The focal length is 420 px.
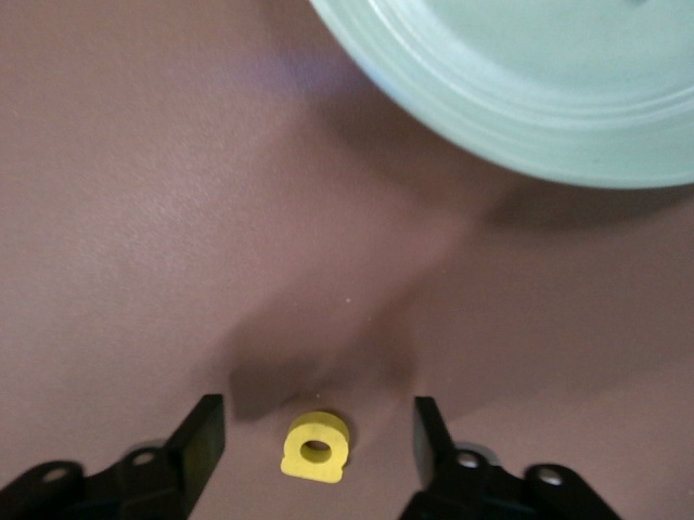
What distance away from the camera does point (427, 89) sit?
0.375 feet

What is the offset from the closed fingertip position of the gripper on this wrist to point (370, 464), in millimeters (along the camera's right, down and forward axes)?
(19, 21, 3)

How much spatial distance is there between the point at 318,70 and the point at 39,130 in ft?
0.315

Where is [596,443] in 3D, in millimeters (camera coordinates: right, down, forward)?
(97, 71, 163)

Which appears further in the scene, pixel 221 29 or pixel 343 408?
pixel 343 408

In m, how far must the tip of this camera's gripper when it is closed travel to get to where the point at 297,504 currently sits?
0.043

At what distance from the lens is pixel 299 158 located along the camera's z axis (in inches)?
5.50

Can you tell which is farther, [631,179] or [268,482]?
[268,482]

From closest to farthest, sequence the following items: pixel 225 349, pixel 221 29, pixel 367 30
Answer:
pixel 367 30 < pixel 221 29 < pixel 225 349

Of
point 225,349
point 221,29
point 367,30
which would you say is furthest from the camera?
point 225,349

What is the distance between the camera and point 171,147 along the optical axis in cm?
14.0

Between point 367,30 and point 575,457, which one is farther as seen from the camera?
point 575,457

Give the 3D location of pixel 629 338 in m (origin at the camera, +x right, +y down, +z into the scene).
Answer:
(0.102, 0.028, 0.152)

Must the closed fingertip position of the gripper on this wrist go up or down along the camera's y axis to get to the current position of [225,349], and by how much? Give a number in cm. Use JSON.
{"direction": "up", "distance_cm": 2.7}

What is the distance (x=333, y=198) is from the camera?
0.142 meters

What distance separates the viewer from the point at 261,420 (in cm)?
16.4

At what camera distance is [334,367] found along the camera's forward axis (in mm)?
158

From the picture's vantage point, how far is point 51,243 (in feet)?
0.489

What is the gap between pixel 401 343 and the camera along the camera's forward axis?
0.155 meters

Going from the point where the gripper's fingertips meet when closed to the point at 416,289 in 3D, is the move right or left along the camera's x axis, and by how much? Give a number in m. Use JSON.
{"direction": "right", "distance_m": 0.035}

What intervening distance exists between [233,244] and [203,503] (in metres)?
0.112

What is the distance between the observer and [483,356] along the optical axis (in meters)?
0.155

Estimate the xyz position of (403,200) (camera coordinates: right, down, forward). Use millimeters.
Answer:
(18, -20, 142)

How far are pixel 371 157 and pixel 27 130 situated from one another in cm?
11.6

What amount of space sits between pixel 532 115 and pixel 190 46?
0.108 metres

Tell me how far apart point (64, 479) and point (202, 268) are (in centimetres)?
7.2

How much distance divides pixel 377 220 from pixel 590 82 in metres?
0.077
